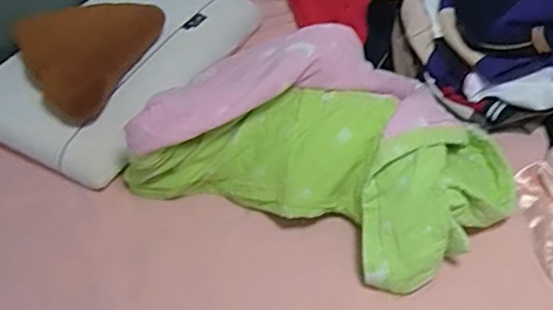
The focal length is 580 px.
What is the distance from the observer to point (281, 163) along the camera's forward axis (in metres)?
1.131

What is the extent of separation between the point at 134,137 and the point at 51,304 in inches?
13.35

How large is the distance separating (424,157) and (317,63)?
274mm

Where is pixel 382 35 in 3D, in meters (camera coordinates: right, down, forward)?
(0.259, -0.290, 1.404)

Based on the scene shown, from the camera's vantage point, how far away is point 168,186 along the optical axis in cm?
118.2

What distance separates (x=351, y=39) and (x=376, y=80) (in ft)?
0.322

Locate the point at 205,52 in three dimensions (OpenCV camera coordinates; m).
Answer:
(-0.175, -0.252, 1.430)

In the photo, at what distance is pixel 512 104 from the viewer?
126.9 centimetres

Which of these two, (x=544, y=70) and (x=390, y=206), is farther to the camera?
(x=544, y=70)

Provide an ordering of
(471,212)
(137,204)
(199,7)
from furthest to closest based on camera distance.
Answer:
(199,7)
(137,204)
(471,212)

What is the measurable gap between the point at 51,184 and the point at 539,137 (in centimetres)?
110.7

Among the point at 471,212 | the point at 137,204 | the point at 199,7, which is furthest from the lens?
the point at 199,7

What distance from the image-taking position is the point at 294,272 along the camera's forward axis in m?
1.072

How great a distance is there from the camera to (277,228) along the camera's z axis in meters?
1.136

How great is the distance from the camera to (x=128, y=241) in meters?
1.148

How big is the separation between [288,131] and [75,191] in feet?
1.556

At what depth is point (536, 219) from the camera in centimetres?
114.0

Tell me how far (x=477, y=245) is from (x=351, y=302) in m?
0.293

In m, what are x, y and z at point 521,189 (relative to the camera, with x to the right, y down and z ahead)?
(0.510, 0.072, 1.191)

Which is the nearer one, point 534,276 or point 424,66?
point 534,276

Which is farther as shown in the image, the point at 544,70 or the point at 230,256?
the point at 544,70

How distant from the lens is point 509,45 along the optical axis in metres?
1.235

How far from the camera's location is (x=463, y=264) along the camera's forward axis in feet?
3.669
